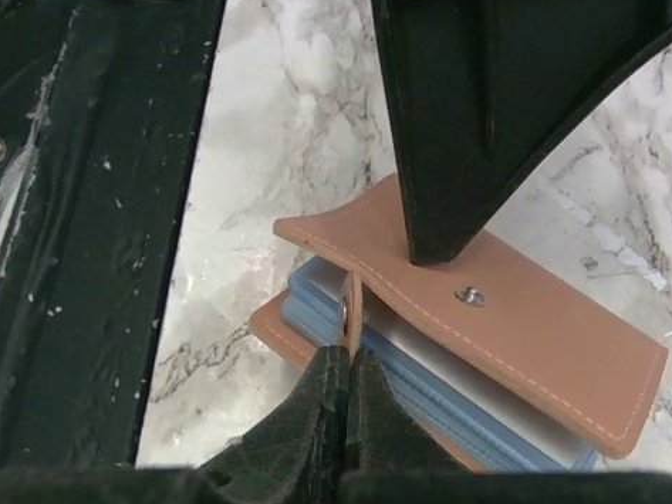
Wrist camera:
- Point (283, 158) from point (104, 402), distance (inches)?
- Best guess: 4.2 inches.
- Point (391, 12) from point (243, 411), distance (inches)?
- Best guess: 5.0 inches.
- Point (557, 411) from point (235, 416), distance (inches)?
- Best guess: 4.1 inches.
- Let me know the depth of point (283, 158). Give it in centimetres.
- 23.8 centimetres from the camera.
